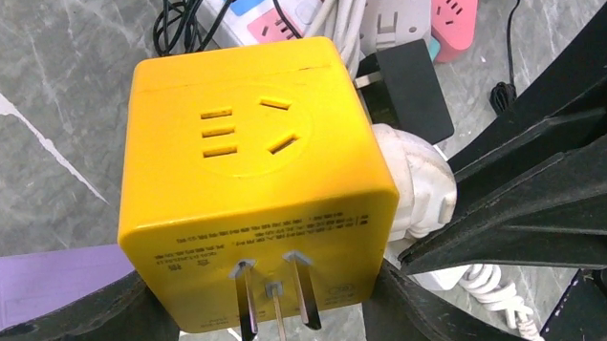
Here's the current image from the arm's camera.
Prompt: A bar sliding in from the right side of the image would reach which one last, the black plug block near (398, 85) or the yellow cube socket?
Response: The yellow cube socket

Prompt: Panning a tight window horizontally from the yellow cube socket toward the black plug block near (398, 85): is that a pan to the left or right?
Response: Right

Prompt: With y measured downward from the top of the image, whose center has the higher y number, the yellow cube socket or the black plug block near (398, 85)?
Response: The yellow cube socket

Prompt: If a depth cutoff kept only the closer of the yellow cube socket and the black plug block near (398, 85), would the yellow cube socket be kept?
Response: Yes

